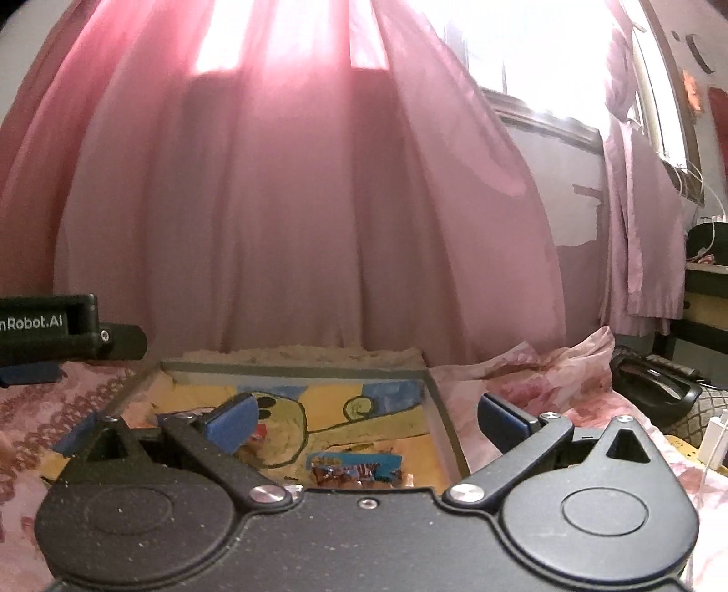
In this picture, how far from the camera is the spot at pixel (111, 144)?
36.9 centimeters or so.
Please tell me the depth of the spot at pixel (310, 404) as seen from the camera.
The spot at pixel (310, 404) sits about 37.0 centimeters away.
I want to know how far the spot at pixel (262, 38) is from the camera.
Its depth is about 40.9 centimeters.
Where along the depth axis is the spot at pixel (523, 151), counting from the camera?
That's 57.0 centimeters.
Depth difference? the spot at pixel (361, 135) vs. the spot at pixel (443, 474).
23.6 centimeters.
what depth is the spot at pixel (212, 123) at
Approximately 48.3 centimeters.
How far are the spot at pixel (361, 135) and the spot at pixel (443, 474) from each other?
roughly 49.2 centimeters
